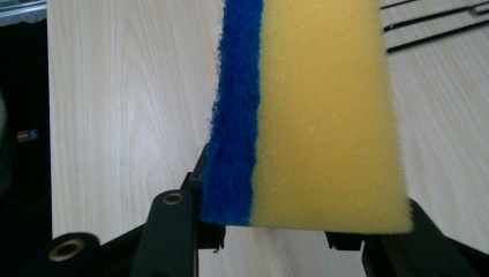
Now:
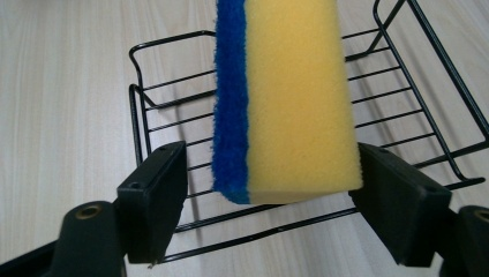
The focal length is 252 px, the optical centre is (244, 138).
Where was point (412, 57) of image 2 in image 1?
out of view
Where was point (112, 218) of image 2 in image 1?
on the gripper
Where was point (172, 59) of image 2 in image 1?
out of view
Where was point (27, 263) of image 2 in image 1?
on the gripper
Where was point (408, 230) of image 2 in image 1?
on the gripper
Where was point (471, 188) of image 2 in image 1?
out of view
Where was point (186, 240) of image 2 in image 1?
hidden
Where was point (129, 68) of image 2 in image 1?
out of view
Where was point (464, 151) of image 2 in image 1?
out of view
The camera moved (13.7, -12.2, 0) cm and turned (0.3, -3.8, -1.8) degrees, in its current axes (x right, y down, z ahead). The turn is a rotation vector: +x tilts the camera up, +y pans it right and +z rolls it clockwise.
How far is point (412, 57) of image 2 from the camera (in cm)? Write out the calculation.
Same point in image 1: out of view, so can't triangulate
Depth ~ 22.0 cm
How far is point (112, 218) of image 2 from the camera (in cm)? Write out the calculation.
Same point in image 1: it moves with the camera, so can't triangulate
Depth ~ 6.2 cm
